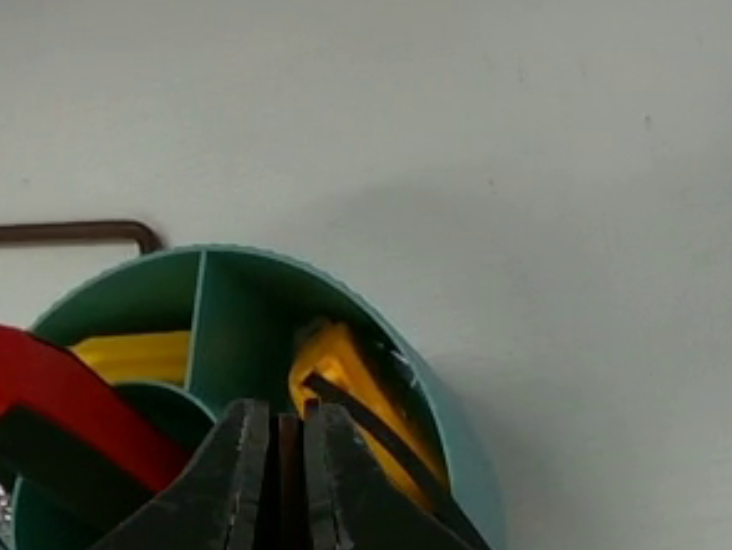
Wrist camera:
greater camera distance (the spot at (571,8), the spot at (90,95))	The spot at (90,95)
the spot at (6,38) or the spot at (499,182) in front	The spot at (499,182)
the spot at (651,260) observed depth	32.4 cm
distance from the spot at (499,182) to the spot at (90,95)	18.5 cm
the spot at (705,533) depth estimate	29.3 cm
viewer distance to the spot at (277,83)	39.0 cm
